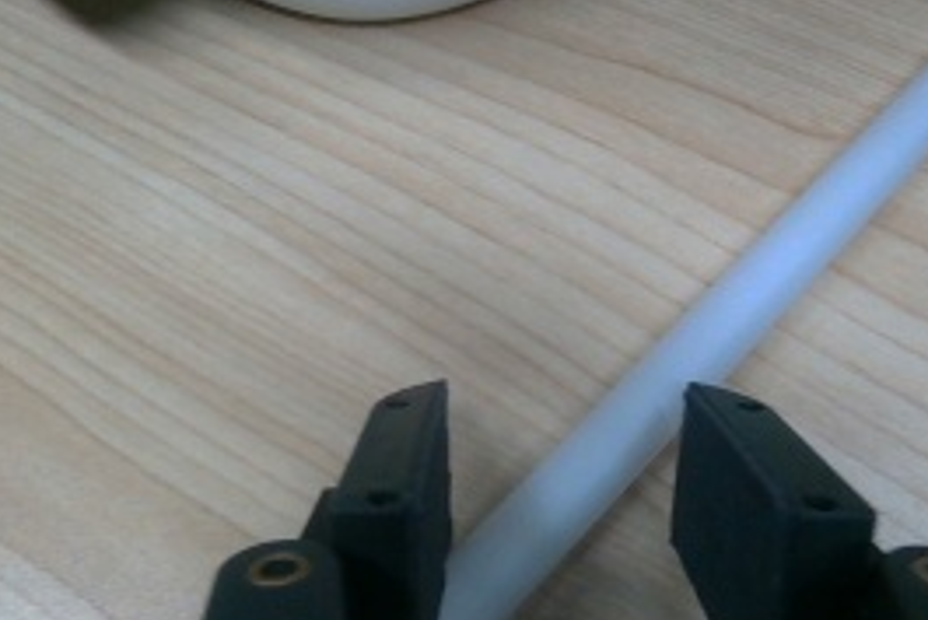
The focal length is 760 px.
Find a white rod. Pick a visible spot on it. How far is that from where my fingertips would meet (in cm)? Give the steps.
Where the fingertips would meet: at (549, 457), depth ≈ 11.2 cm
White rod: at (544, 516), depth ≈ 9.8 cm
Forward = object depth − fingertip depth = 9.8 − 11.2 = -1.4 cm
Right of the fingertips ≈ -0.2 cm
Down from the fingertips ≈ 0.7 cm
Straight-line distance = √(forward² + right² + down²) = √((-1.4)² + (-0.2)² + 0.7²) = 1.6 cm
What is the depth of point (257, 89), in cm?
15.1
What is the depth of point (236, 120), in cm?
14.7
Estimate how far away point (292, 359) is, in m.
0.125
